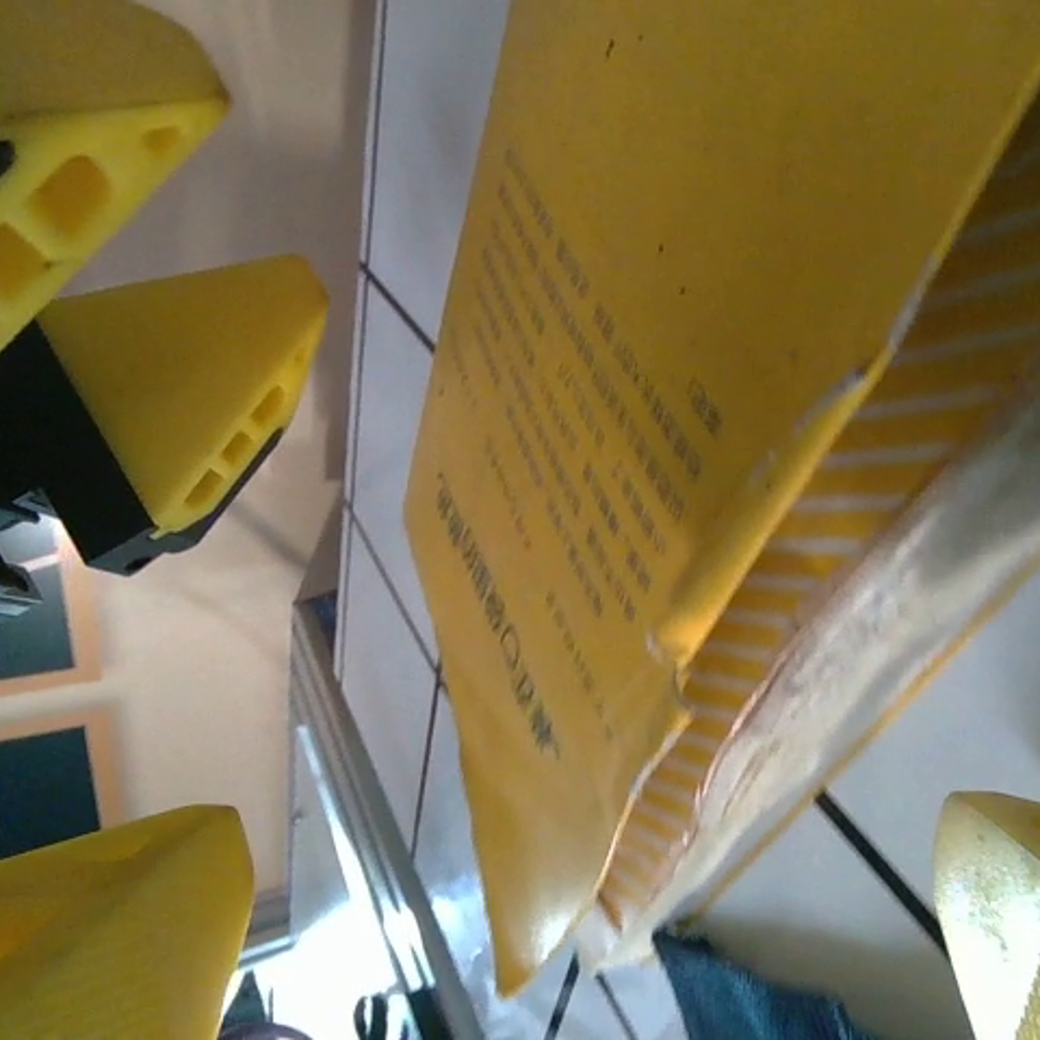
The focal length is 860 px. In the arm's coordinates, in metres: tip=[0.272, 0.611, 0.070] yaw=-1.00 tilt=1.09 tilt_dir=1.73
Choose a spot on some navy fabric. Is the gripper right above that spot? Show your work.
Navy fabric: at (726, 1002)
Spot straight below the gripper: (907, 754)
Offset right in the picture ~ -0.037 m
Offset up in the picture ~ -0.058 m
Picture right, in the arm's axes = (cos(yaw), sin(yaw)) = (cos(-1.00), sin(-1.00)) = (0.540, -0.841)
Picture up, in the arm's axes = (-sin(yaw), cos(yaw)) = (0.841, 0.540)
Move = offset right * picture right + offset up * picture up = -0.037 * (0.540, -0.841) + (-0.058) * (0.841, 0.540) = (-0.069, 0.000) m
New position = tip + move = (0.272, 0.611) + (-0.069, 0.000) = (0.203, 0.611) m
Distance to move = sqrt((-0.069)**2 + 0.000**2) = 0.069 m
Lined up (within 0.02 m)? 0.069 >= 0.02, so no
